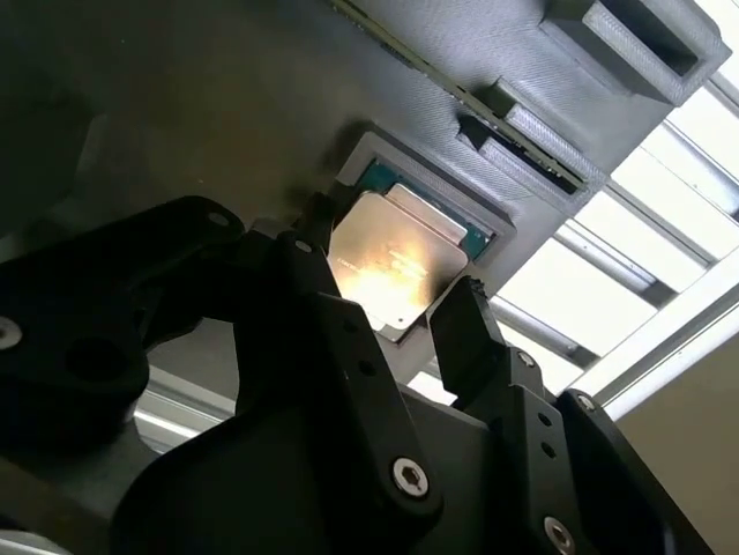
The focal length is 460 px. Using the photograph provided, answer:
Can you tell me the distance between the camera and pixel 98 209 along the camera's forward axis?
150 mm

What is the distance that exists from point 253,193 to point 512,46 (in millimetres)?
88

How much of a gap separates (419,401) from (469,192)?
0.08 m

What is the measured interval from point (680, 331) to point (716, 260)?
0.111 feet

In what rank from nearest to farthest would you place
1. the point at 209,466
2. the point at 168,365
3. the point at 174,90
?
the point at 209,466, the point at 174,90, the point at 168,365

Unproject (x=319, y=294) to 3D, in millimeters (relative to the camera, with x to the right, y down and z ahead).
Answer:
(-11, 4, 97)

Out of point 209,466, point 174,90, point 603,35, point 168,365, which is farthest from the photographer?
point 168,365

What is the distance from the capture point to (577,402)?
0.356 ft

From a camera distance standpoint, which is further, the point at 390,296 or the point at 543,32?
the point at 390,296

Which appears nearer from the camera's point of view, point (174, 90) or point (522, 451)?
point (522, 451)

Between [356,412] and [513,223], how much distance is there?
0.11 m

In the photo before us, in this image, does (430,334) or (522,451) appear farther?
(430,334)

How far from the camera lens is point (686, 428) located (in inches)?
10.90

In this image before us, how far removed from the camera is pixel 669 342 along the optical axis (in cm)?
19.3

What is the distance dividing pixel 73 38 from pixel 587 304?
0.636 feet

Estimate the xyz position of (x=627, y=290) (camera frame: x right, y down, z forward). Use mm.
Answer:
(102, 6, 178)

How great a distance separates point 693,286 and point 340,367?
16.7 cm

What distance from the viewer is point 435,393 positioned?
0.20m

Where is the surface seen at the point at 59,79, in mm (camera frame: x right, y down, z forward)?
(-88, -56, 129)

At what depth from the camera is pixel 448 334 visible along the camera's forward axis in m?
0.14

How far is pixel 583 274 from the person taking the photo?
0.17 metres

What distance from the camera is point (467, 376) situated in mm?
126

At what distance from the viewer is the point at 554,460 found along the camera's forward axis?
0.08 meters
